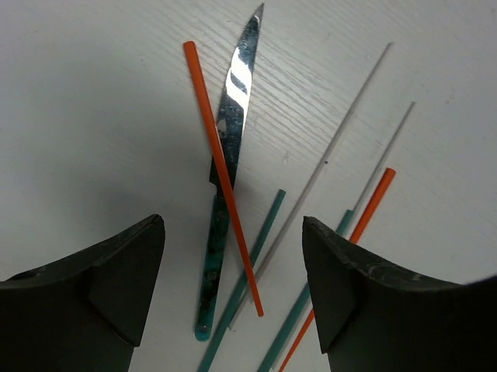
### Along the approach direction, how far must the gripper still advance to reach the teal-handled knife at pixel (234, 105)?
81 mm

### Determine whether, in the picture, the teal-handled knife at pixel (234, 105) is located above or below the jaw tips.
above

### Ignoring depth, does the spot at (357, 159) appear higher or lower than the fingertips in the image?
higher

